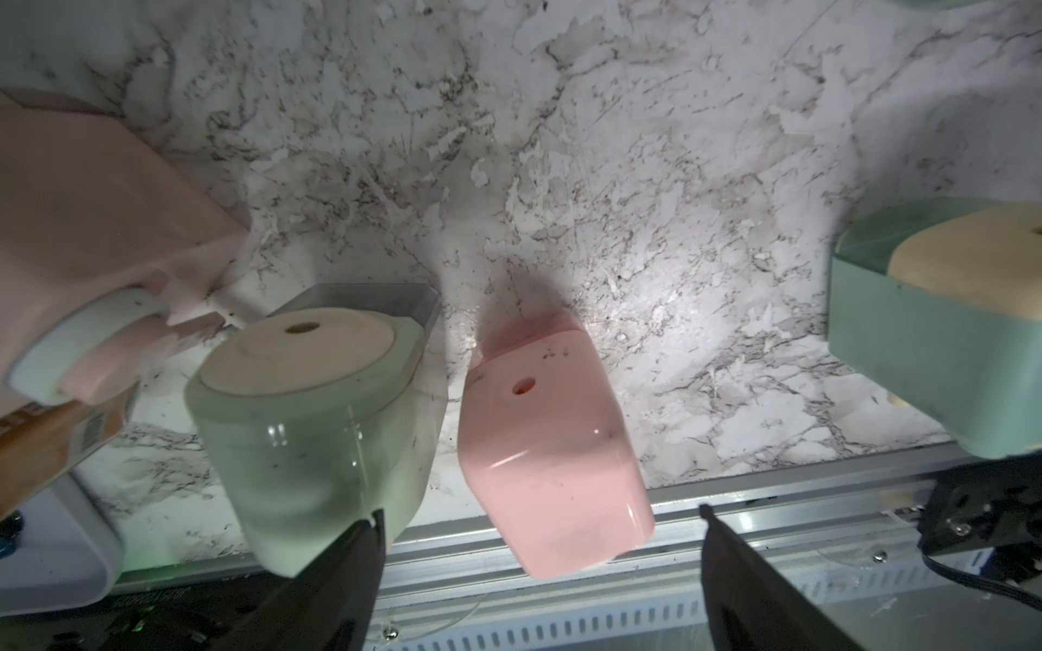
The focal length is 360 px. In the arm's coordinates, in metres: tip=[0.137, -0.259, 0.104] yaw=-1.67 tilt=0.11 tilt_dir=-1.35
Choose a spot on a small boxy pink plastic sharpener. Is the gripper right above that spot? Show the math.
Small boxy pink plastic sharpener: at (547, 428)
Spot straight below the gripper: (526, 488)
Offset right in the picture ≈ 0.006 m
Offset up in the picture ≈ 0.020 m
Picture right, in the arm's axes = (cos(yaw), sin(yaw)) = (cos(-1.67), sin(-1.67)) = (-0.099, -0.995)
Picture up, in the arm's axes = (-sin(yaw), cos(yaw)) = (0.995, -0.099)
Move = offset right × picture right + offset up × picture up = 0.006 × (-0.099, -0.995) + 0.020 × (0.995, -0.099) = (0.019, -0.008) m
Goal = tip + move = (0.137, -0.259) + (0.019, -0.008) = (0.156, -0.267) m
Distance to move = √(0.019² + (-0.008)²) = 0.021 m
Lined up (within 0.02 m)? 0.021 ≥ 0.02, so no
